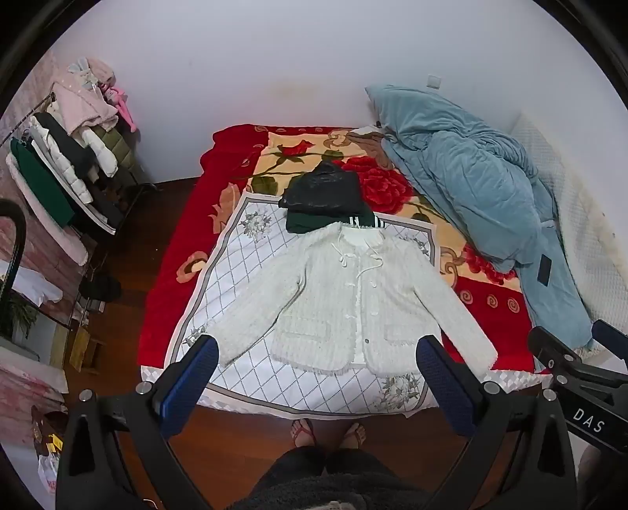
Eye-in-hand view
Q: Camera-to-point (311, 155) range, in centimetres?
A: roughly 117.3 cm
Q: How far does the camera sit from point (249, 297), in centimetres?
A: roughly 76.2 cm
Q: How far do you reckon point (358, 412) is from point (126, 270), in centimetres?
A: roughly 172.7 cm
